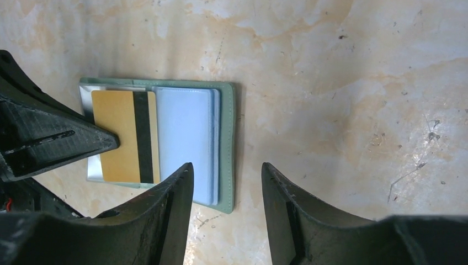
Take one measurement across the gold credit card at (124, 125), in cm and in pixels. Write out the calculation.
Real size ≈ 8.4 cm
Opposite edges: (123, 91), (127, 181)
Size in the image = √((127 - 123)² + (181 - 91)²) = 90 px
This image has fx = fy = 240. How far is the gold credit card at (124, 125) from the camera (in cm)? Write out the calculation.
Depth = focal length × real size / size in the image = 240 × 8.4 / 90 = 22.4 cm
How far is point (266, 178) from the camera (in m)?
0.131
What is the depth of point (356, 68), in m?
0.138
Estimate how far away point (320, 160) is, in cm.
15.8
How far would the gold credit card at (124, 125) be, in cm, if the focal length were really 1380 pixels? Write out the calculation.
Depth = focal length × real size / size in the image = 1380 × 8.4 / 90 = 128.8 cm
